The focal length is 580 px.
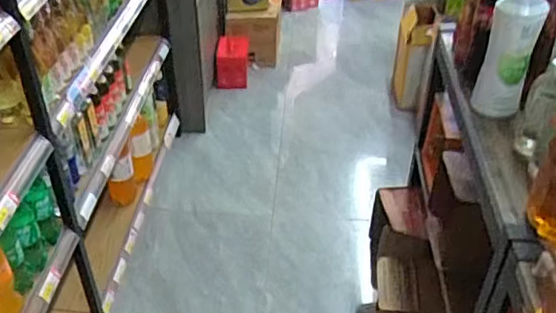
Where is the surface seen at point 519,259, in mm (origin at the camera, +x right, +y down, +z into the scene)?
(359, 161, 965)

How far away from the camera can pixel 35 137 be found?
1.28m

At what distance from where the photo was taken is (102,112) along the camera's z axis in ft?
5.74

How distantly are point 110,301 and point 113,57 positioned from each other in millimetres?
815

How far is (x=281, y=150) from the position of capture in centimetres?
296.2

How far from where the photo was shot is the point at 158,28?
231.3 centimetres

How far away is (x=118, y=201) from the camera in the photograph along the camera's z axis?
7.026ft

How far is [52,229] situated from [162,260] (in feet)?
2.40

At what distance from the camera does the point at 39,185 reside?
133.3 cm

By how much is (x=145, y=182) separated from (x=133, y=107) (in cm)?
37.1

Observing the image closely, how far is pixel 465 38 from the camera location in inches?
63.36

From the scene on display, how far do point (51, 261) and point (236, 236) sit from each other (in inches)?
39.36

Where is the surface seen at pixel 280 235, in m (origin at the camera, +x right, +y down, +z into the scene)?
(-0.001, 0.322, 2.362)

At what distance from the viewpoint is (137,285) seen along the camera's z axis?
1.99 m

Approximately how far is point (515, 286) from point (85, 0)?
1188mm

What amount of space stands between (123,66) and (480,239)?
4.046 feet

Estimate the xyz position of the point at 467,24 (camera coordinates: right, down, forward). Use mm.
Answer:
(452, -321, 1583)

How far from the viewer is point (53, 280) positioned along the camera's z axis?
1352 mm
